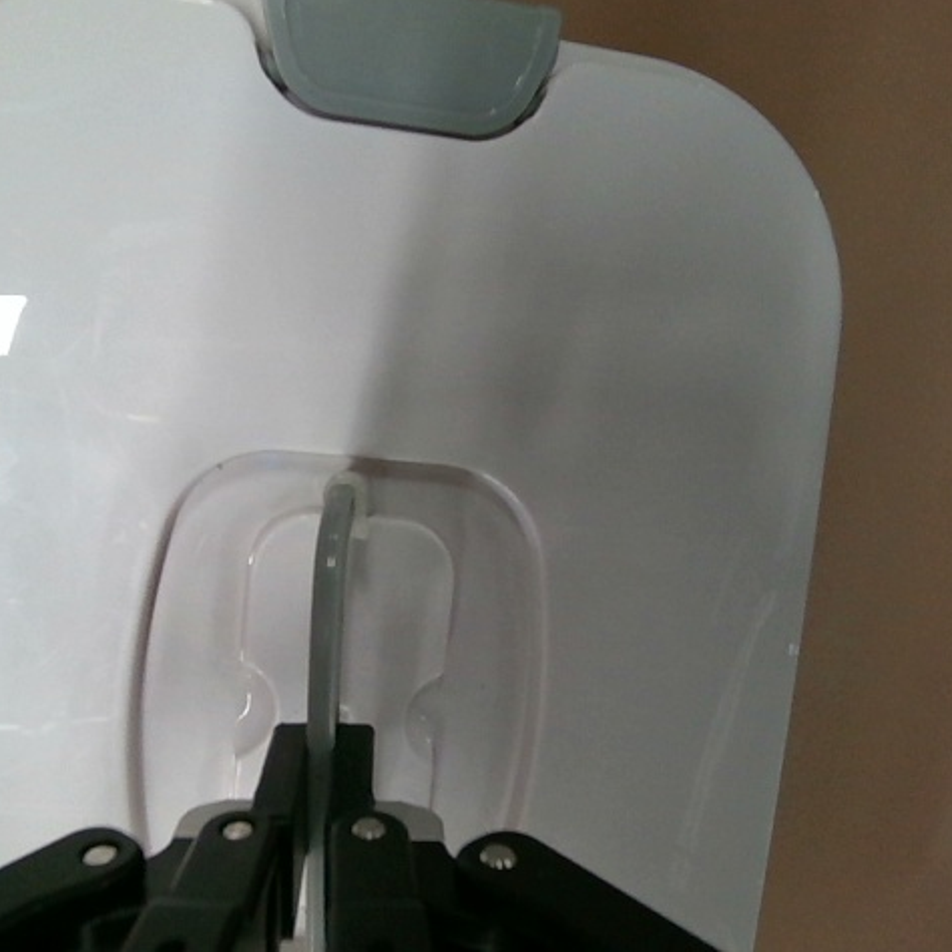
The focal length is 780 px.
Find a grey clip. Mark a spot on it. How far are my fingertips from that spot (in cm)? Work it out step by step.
Where the fingertips would meet: pixel (320, 773), depth ≈ 16.4 cm
Grey clip: pixel (424, 59), depth ≈ 16.6 cm
Forward = object depth − fingertip depth = 16.6 − 16.4 = 0.2 cm
Right of the fingertips ≈ 2.2 cm
Down from the fingertips ≈ -15.2 cm
Straight-line distance = √(forward² + right² + down²) = √(0.2² + 2.2² + (-15.2)²) = 15.4 cm
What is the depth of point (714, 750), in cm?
19.0
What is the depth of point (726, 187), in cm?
17.5
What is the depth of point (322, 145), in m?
0.17
